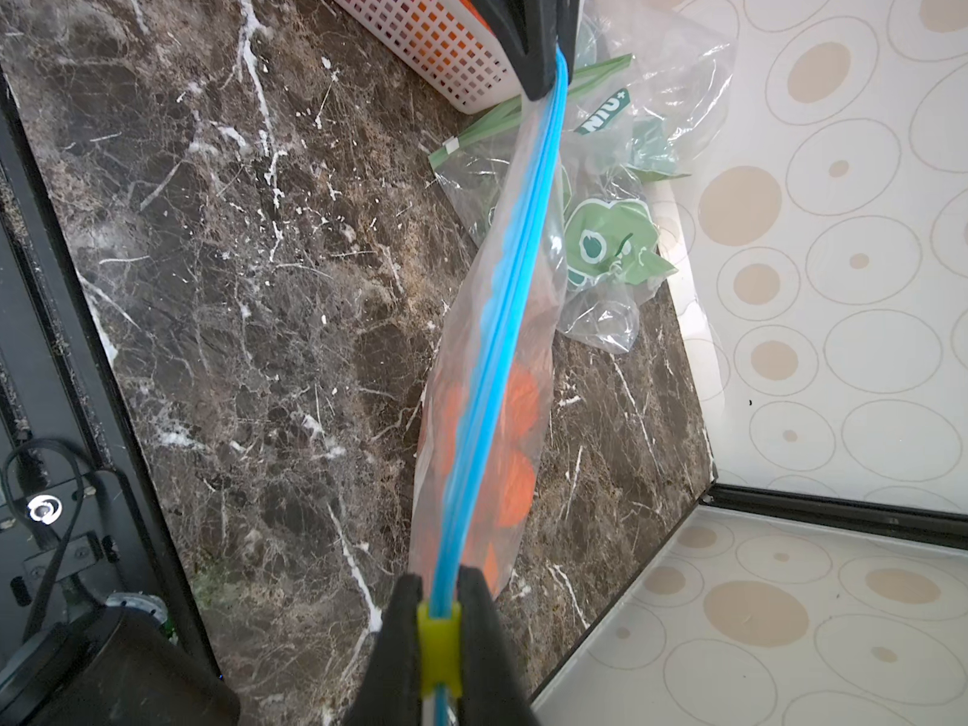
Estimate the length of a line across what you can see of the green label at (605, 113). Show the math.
Actual size ≈ 6.3 cm
Edge pixels: (583, 134), (628, 92)
Size in the image = √((628 - 583)² + (134 - 92)²) = 62 px
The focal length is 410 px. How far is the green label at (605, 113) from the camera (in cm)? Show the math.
Depth = focal length · actual size / size in the image = 410 · 6.3 / 62 = 41.7 cm
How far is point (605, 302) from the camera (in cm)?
46.0
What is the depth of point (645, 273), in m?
0.49
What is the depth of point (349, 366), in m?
0.34
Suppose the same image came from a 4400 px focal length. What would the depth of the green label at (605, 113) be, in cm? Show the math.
Depth = focal length · actual size / size in the image = 4400 · 6.3 / 62 = 447.1 cm
